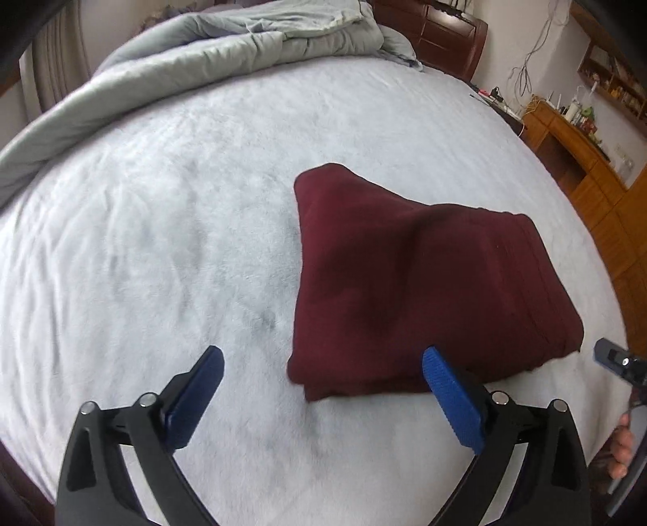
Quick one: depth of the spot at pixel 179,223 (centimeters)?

22.9

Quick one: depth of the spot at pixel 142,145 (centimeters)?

29.3

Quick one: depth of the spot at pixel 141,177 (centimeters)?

25.4

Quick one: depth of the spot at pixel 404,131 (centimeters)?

43.8

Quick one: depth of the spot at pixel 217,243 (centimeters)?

22.5

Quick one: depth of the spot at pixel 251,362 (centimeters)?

17.1

